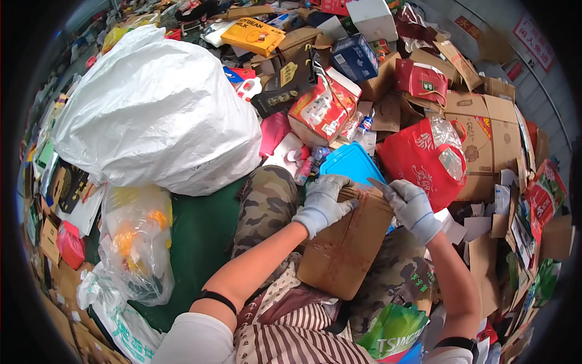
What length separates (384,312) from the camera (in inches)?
20.89

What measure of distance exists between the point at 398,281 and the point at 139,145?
0.717 metres

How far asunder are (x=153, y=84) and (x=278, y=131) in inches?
28.88

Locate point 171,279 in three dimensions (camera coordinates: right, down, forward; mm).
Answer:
(-509, 371, 525)

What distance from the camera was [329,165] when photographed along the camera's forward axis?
756 mm

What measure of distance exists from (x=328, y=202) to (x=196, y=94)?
15.66 inches

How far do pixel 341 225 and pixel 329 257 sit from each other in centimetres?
8.7

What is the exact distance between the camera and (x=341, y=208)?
0.365 meters

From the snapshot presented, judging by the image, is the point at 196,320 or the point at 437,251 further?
the point at 437,251

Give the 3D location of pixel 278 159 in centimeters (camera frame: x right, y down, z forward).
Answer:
(-11.1, -12.0, 88.4)

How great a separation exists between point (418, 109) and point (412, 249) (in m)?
0.788

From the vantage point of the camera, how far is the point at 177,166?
437mm

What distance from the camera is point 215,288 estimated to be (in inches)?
10.09

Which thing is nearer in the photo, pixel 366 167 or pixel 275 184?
pixel 275 184

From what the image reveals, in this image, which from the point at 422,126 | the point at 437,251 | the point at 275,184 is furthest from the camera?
the point at 422,126

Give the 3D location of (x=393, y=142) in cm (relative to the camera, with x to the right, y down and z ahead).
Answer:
(45.8, -21.2, 84.2)

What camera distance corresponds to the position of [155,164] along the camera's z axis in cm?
36.6

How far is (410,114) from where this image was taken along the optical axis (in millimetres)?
916

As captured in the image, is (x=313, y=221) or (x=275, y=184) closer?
(x=313, y=221)

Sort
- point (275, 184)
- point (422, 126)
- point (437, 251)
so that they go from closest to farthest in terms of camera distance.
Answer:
point (437, 251) → point (275, 184) → point (422, 126)

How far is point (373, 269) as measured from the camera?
43.4 centimetres

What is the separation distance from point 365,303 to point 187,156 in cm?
61.7

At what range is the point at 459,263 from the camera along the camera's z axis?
215 millimetres
